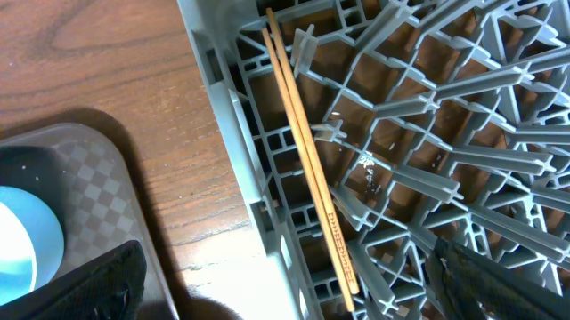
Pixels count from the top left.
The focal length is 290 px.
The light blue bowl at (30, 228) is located 0.23 metres from the end effector's fingertips.
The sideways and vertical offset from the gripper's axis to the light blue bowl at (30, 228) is 0.19 metres to the left and 0.07 metres down.
